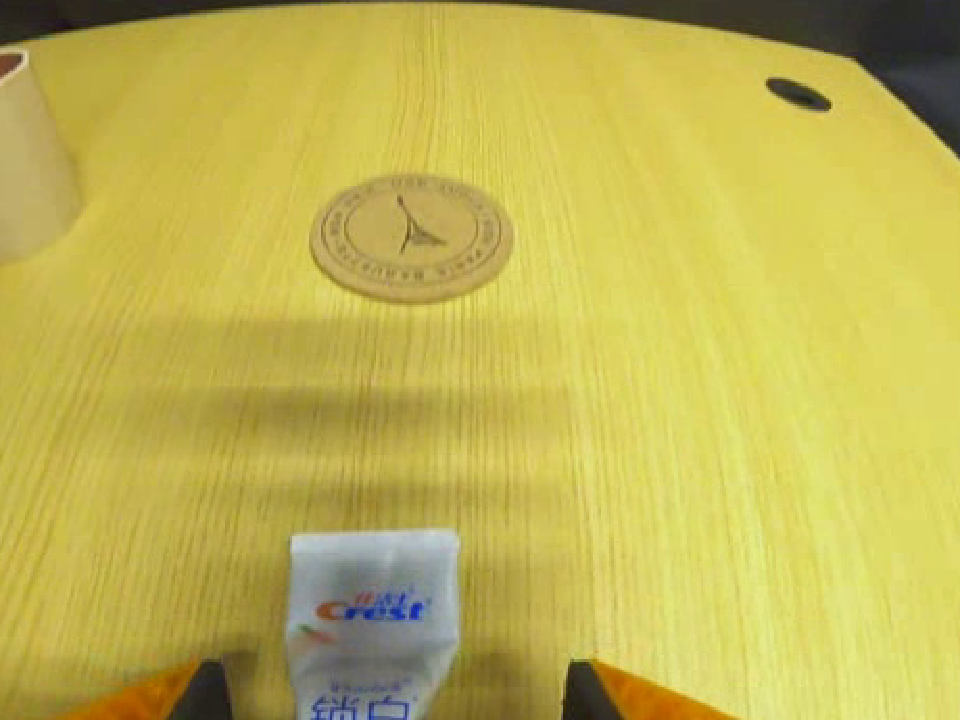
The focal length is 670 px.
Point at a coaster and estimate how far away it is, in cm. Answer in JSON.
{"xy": [414, 230], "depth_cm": 29.6}
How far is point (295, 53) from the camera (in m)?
0.438
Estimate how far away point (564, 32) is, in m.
0.457
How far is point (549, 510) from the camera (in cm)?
21.0
